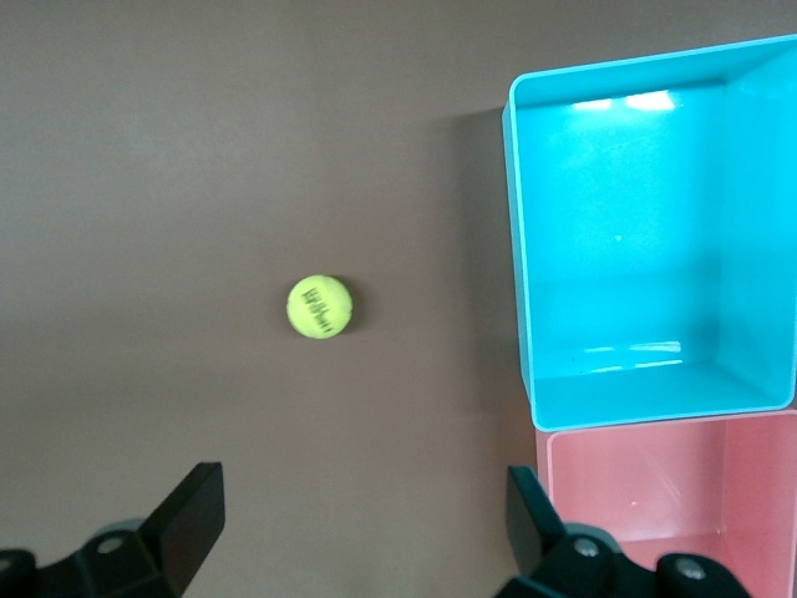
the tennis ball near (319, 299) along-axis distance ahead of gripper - 0.331 meters
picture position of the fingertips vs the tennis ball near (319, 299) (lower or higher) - Lower
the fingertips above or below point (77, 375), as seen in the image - Below
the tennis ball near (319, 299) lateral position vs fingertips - Left: 0.069 meters
